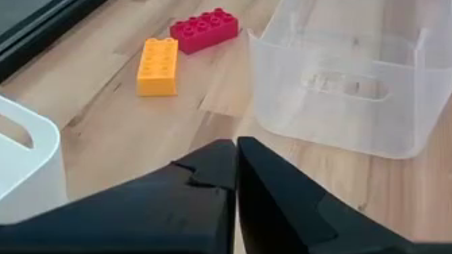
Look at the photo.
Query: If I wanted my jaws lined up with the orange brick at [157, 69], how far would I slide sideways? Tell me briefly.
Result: 4 centimetres left, more or less.
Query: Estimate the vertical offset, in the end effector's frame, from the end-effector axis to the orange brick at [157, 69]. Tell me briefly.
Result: It's 6 centimetres down.
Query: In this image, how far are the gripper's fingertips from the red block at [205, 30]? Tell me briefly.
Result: My estimate: 34 centimetres.
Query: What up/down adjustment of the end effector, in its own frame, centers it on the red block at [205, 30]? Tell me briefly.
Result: It's 5 centimetres down.
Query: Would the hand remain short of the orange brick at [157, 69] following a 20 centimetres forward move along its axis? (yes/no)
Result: Yes
